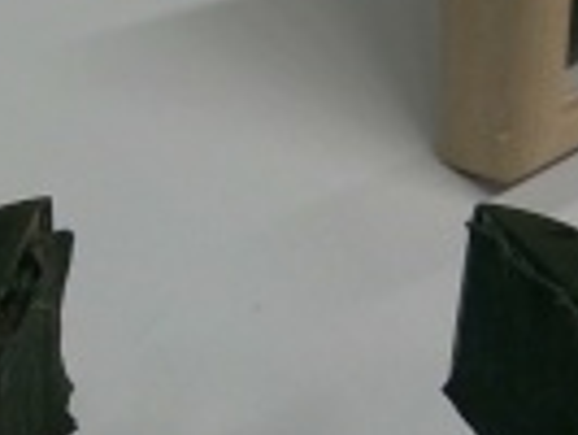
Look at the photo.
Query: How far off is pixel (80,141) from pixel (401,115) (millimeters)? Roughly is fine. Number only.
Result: 99
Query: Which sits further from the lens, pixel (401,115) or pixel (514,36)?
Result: pixel (401,115)
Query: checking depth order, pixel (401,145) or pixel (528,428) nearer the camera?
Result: pixel (528,428)
